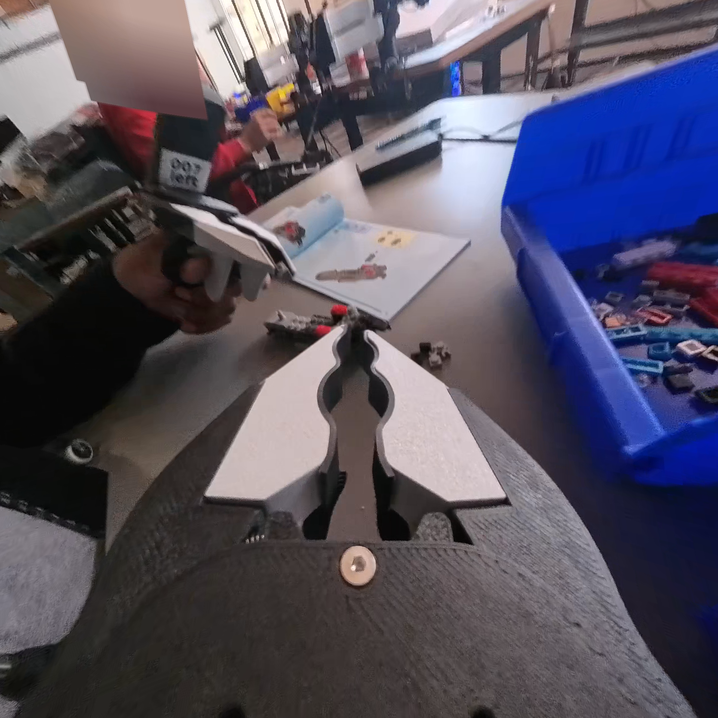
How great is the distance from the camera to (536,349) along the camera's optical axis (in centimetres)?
19.8

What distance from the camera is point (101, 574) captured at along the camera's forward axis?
5.3 cm

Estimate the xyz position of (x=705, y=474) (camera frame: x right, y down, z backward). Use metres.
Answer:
(0.128, 0.043, -0.112)

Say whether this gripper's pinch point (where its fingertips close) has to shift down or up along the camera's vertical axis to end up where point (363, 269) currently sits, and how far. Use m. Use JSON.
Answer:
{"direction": "up", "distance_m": 0.081}

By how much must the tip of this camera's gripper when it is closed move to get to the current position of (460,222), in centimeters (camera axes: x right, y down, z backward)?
(11.0, -13.2, -17.0)

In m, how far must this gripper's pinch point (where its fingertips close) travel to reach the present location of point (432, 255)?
0.185

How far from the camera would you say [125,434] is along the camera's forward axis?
27.4 centimetres

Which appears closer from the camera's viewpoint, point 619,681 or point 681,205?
point 619,681

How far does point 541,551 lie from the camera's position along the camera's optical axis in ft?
0.187

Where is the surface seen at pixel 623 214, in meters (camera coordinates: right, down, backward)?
(0.193, -0.106, -0.221)

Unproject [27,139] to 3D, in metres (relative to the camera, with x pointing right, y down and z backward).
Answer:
(-1.291, -0.856, -1.174)

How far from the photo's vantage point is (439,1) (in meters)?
1.196

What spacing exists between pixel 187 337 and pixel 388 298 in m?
0.238

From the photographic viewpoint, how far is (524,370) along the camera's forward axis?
19.1 cm

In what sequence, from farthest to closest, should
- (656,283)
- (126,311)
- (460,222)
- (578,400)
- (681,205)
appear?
(460,222) → (126,311) → (681,205) → (656,283) → (578,400)

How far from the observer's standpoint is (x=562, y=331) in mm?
146

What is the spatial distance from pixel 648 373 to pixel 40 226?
202.9 centimetres

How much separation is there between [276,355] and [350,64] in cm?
149.3

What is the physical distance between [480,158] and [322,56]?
976 mm

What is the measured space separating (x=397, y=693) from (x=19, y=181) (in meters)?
2.084

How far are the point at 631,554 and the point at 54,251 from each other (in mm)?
3045

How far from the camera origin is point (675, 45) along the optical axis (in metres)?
2.430

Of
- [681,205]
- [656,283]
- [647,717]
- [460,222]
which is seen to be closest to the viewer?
[647,717]

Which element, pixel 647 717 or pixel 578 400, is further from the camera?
pixel 578 400

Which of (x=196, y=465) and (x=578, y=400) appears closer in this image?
(x=196, y=465)

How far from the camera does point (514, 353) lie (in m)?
0.201

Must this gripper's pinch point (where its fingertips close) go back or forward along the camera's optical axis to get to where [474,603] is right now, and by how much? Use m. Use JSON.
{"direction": "back", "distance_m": 0.106}
